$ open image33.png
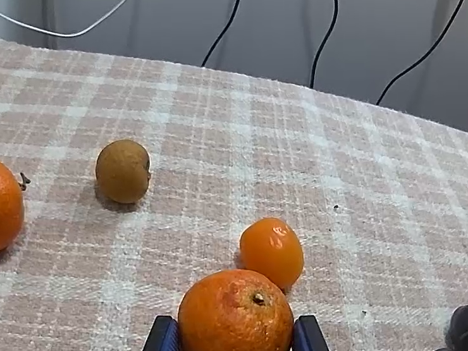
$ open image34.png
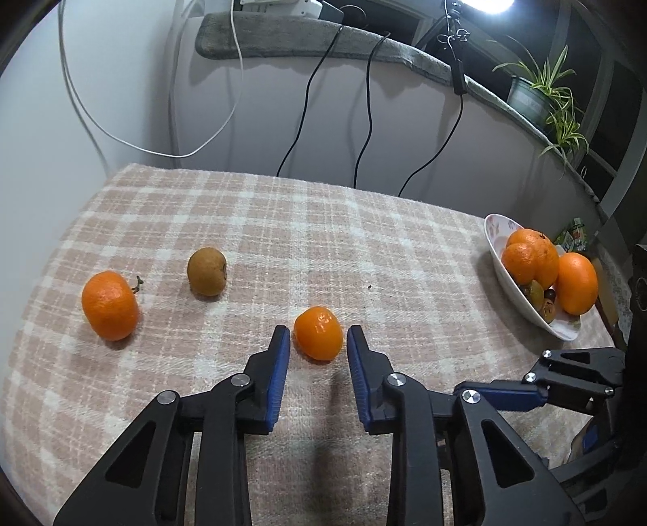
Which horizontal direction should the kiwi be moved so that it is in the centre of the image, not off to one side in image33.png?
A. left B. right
B
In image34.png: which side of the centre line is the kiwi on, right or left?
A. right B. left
B
